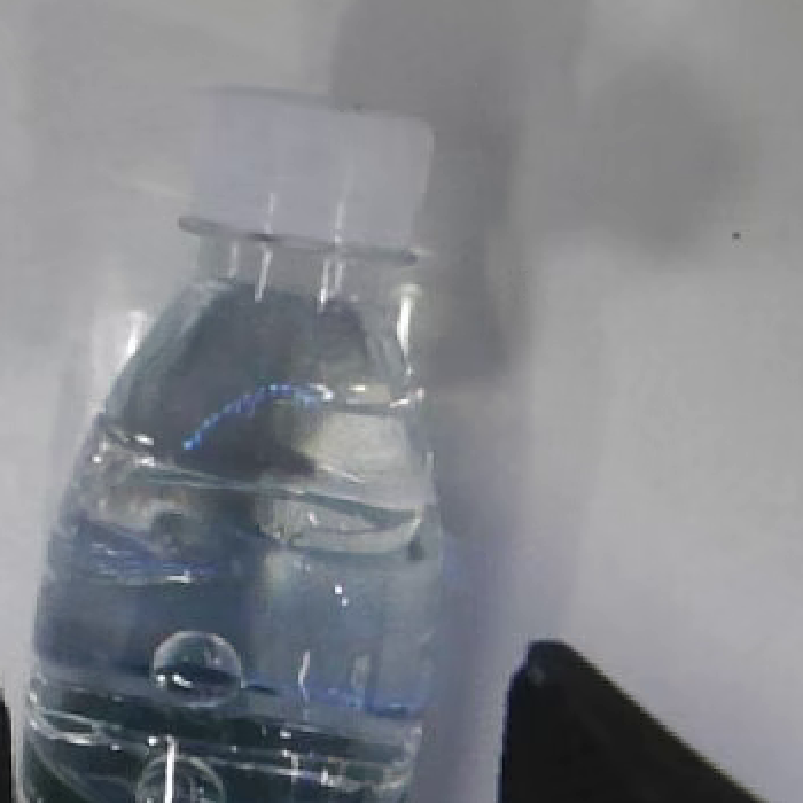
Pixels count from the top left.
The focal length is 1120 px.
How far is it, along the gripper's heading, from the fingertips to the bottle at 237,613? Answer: 2.4 cm
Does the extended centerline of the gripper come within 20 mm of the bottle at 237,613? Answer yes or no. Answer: Yes
